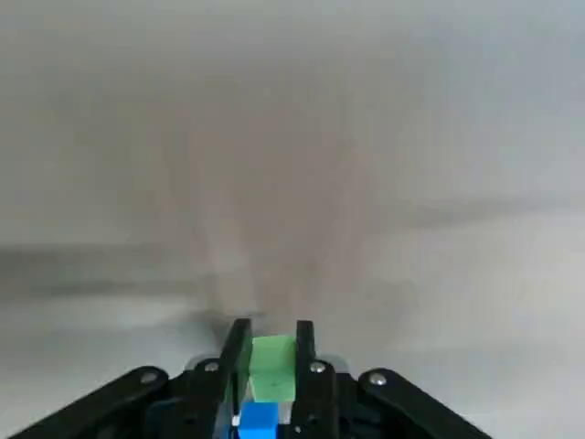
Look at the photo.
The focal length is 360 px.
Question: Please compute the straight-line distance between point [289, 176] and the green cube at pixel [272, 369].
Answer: 8.2 cm

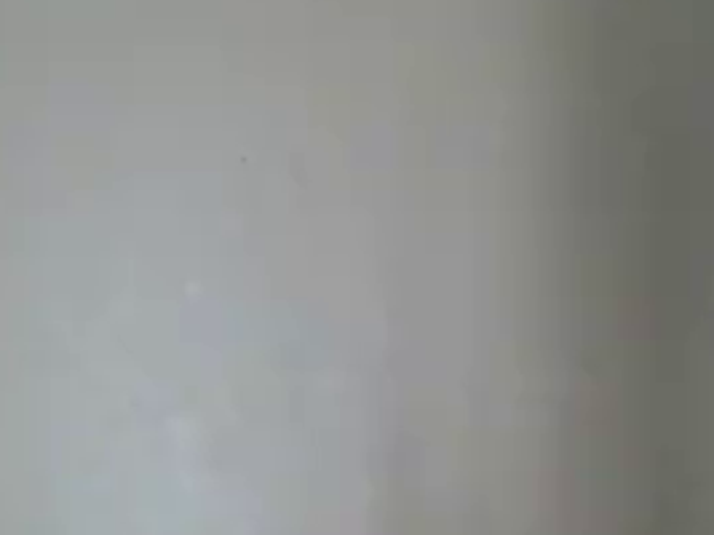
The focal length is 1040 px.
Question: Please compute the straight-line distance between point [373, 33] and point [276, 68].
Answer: 5.3 cm

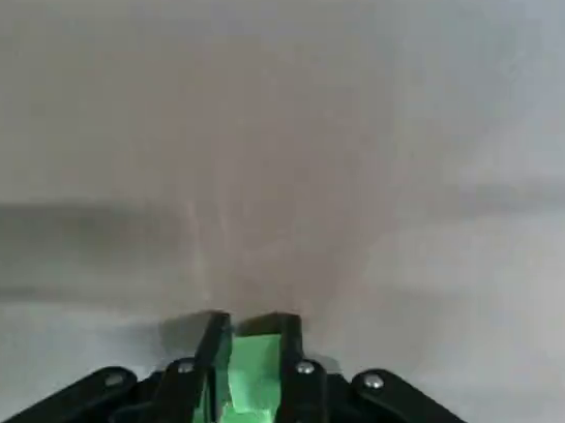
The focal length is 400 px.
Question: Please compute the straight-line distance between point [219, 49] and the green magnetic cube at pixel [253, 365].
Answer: 10.7 cm

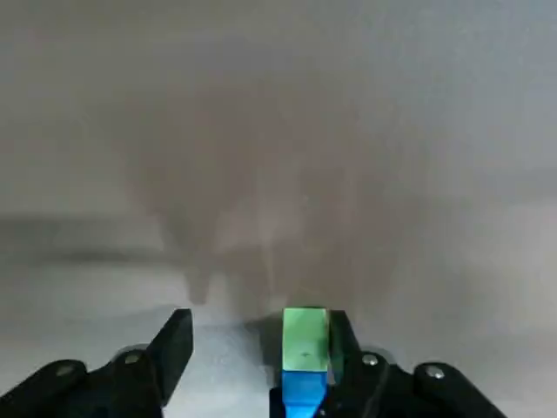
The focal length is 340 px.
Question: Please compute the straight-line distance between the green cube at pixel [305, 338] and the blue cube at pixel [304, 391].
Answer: 2.3 cm

